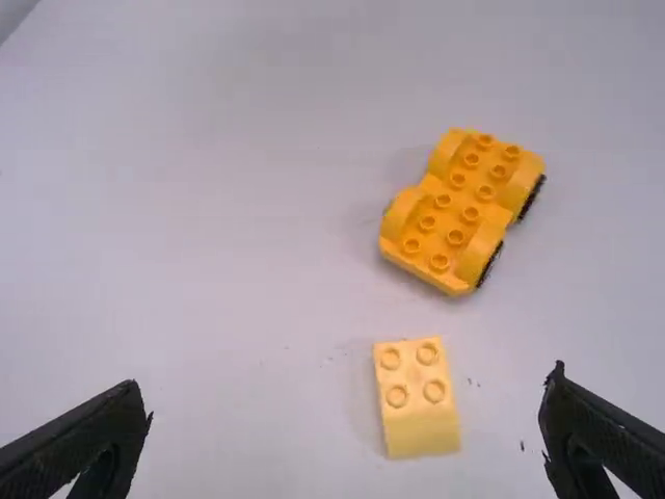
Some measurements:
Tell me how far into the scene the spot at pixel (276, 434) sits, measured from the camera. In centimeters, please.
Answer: About 19.5cm.
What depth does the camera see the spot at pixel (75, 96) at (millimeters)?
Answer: Looks like 332mm.
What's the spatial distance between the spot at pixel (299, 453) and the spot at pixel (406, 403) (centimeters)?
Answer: About 5.8cm.
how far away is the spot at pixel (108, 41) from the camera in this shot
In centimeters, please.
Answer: 36.2cm.
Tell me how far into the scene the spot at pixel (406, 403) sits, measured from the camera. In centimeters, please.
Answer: The spot at pixel (406, 403) sits about 17.4cm away.
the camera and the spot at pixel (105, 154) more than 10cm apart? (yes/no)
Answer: yes
